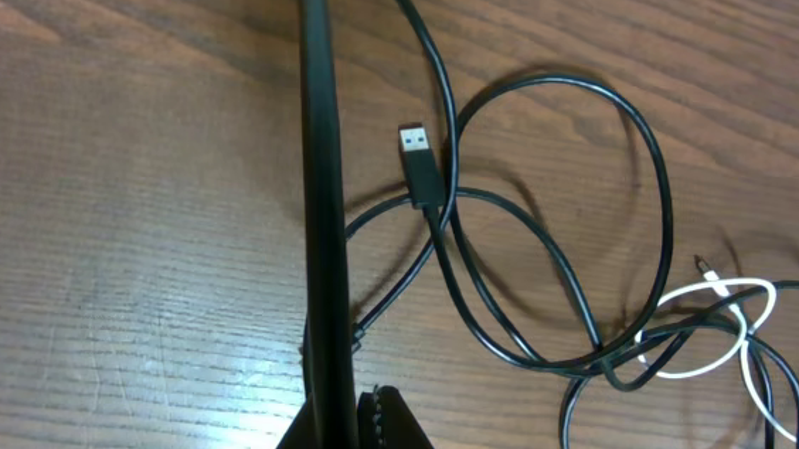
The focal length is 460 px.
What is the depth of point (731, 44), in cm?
25.0
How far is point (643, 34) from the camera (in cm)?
23.8
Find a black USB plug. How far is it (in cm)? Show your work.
Location: (420, 167)
Endpoints: (410, 127), (431, 207)
Apparent size = √((431 − 410)² + (207 − 127)²) = 83 px
Real size ≈ 4.0 cm
Distance = focal length × real size / apparent size = 460 × 4.0 / 83 = 22.2 cm
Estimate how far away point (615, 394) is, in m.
0.274
